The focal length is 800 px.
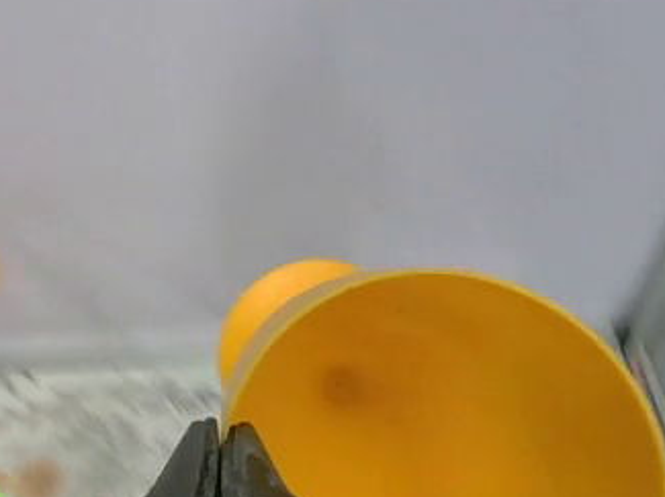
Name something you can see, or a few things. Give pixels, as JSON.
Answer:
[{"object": "wine glass", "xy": [447, 432]}]

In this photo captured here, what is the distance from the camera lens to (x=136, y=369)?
2.275ft

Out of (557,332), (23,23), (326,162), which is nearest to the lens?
(557,332)

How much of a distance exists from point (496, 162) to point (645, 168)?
113 mm

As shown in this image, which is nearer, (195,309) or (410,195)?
(410,195)

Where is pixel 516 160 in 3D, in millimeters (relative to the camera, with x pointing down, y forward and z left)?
(-62, 614, -131)

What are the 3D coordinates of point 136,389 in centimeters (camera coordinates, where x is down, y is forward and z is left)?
(12.3, 67.7, 17.1)

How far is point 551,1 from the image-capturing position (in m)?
0.526

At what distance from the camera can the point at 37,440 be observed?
63.7 centimetres

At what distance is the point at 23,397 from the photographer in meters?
0.668

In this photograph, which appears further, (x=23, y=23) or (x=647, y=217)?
(x=647, y=217)

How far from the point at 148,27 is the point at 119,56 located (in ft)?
0.092

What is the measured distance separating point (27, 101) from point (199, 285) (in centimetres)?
21.6

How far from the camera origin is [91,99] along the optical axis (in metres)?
0.534

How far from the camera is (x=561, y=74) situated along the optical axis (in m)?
0.564

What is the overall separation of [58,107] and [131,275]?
0.563 feet

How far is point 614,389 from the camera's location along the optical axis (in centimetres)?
15.5

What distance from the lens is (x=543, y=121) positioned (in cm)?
59.0
